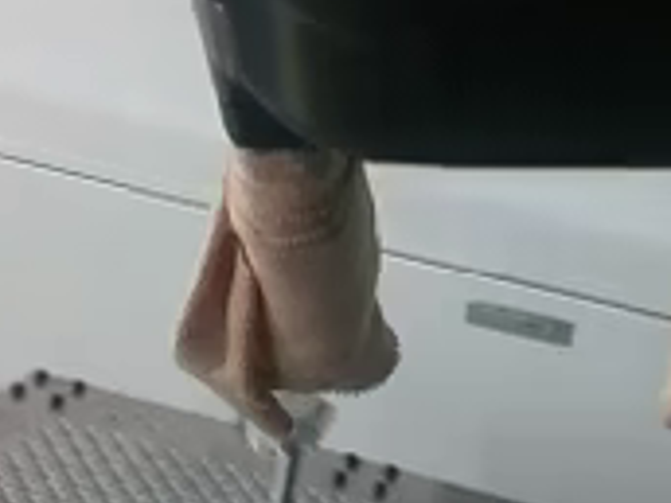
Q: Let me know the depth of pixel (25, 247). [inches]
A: 54.8in
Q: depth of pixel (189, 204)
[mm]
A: 1324mm
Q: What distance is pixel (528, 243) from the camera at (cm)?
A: 134.6cm
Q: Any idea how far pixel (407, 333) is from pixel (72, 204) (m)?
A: 0.403m
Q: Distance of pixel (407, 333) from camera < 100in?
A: Yes
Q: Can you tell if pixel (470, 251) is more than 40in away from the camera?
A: Yes
